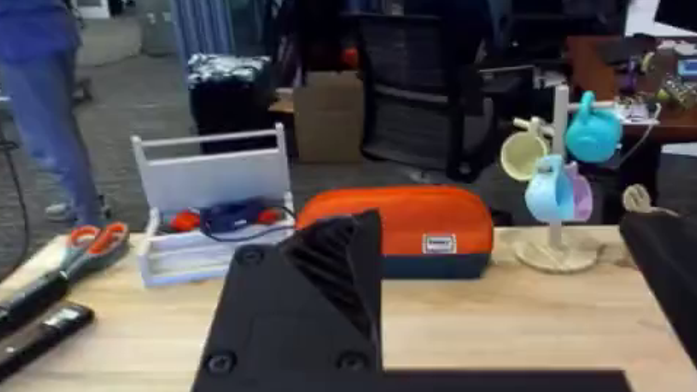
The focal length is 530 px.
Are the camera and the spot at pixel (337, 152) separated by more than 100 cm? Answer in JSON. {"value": true}
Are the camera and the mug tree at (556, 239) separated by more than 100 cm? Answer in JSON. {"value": false}
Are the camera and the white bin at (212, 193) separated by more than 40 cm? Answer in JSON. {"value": true}
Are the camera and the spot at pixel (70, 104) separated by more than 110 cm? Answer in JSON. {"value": true}
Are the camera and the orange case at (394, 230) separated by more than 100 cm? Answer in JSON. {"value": false}
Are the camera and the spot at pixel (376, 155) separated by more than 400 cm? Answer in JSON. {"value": false}
